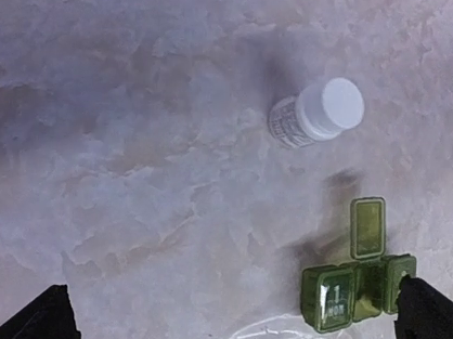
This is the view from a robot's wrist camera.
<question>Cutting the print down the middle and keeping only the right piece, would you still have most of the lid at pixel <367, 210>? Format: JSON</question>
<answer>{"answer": "yes"}</answer>
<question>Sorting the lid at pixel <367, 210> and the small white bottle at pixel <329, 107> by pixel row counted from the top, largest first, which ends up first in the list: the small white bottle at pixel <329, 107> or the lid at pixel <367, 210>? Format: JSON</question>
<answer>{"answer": "the lid"}</answer>
